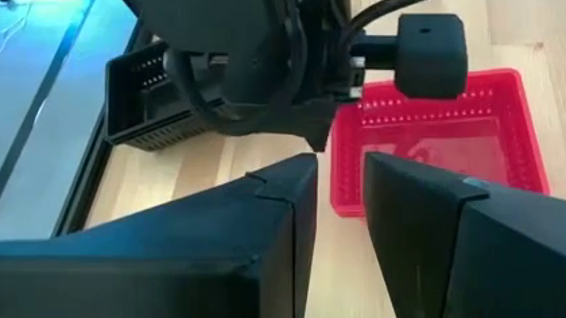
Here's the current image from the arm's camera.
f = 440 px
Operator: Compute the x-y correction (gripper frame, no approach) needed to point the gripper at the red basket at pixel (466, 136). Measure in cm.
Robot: 13.7 cm right and 10.5 cm down
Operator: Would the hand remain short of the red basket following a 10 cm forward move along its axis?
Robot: yep
